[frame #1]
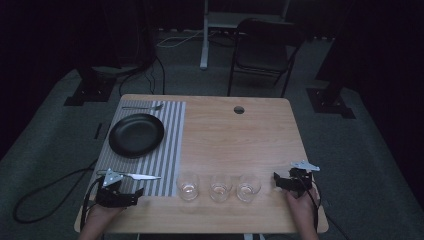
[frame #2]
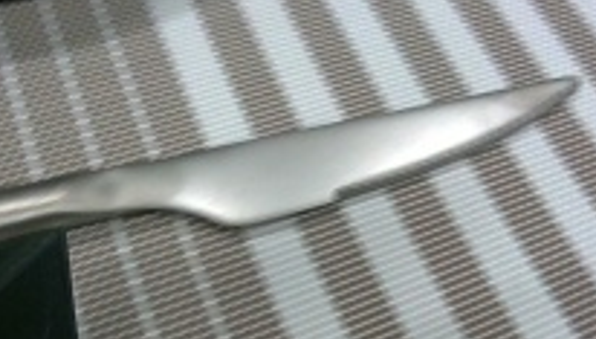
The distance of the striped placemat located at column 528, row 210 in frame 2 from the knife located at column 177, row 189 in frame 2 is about 8 centimetres.
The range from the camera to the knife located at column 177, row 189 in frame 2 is 14 centimetres.
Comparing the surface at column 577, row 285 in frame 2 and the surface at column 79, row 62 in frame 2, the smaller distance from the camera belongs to the surface at column 577, row 285 in frame 2.
